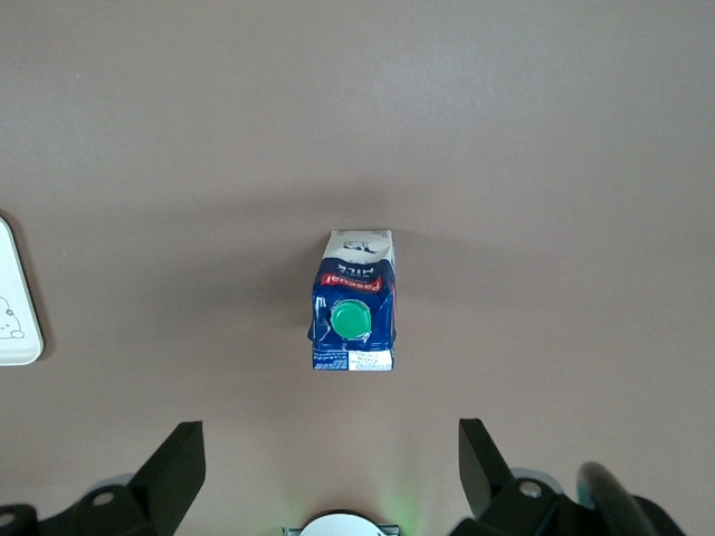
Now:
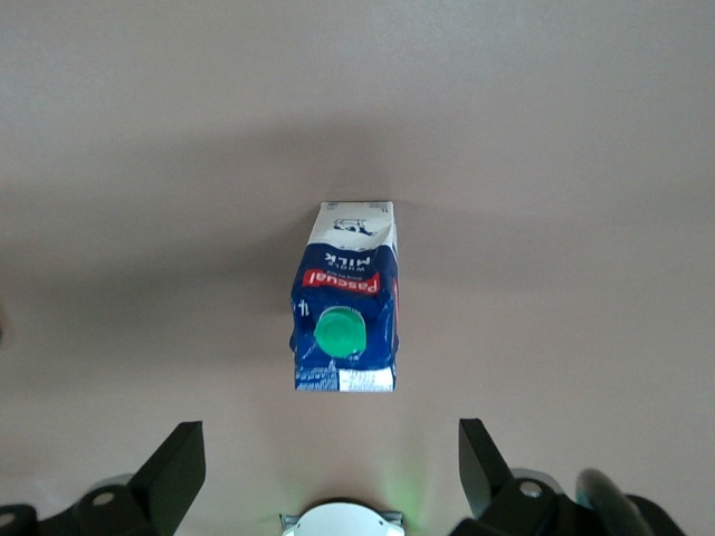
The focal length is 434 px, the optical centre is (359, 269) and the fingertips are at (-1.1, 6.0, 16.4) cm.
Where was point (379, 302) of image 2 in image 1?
[381, 296]
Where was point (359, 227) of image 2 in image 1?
[364, 247]
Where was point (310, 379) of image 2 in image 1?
[325, 359]
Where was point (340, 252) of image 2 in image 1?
[349, 264]
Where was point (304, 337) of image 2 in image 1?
[321, 325]
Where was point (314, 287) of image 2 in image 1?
[330, 285]
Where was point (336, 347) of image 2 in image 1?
[347, 330]
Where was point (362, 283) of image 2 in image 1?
[367, 284]
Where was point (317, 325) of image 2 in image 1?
[332, 313]
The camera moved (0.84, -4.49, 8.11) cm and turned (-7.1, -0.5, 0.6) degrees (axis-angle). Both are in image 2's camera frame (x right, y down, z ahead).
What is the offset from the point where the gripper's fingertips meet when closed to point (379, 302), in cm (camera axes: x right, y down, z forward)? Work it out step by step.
In image 1: (381, 296)
Lens distortion: small
Corrected for the turn = (381, 296) rotated by (7.1, 0.5, -0.6) degrees = (385, 242)
Parallax in y = 242 - 302 = -60 px
Pixels from centre = 242 - 269 = -27 px
Depth = (focal length × move down - pixels from centre × move ahead) / parallax = (434 × (-4.49) - (-27) × 8.11) / (-60) = (-1948.66 - (-218.97)) / (-60) = -1729.69 / (-60) = 28.8 cm
Right of the camera = (x - centre x) × depth / focal length = (379 - 359) × 28.8 / 434 = 1.3 cm
Down from the camera = (y - centre y) × depth / focal length = (302 - 269) × 28.8 / 434 = 2.2 cm
From the fingertips = (right, down, depth) - fingertips = (1.3, 2.2, 28.8) - (-1.1, 6.0, 16.4) = (2.4, -3.8, 12.4) cm
Between the fingers? no
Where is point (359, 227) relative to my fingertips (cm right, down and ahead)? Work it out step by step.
In image 1: (364, 247)
Lens distortion: small
Corrected for the turn = (364, 247) rotated by (7.1, 0.5, -0.6) degrees = (367, 192)
Parallax in y = 192 - 227 = -35 px
Pixels from centre = 192 - 269 = -77 px
Depth = (focal length × move down - pixels from centre × move ahead) / parallax = (434 × (-4.49) - (-77) × 8.11) / (-35) = (-1948.66 - (-624.47)) / (-35) = -1324.19 / (-35) = 37.8 cm
Right of the camera = (x - centre x) × depth / focal length = (359 - 359) × 37.8 / 434 = 0.0 cm
Down from the camera = (y - centre y) × depth / focal length = (227 - 269) × 37.8 / 434 = -3.7 cm
From the fingertips = (right, down, depth) - fingertips = (0.0, -3.7, 37.8) - (-1.1, 6.0, 16.4) = (1.1, -9.7, 21.4) cm
Between the fingers? no
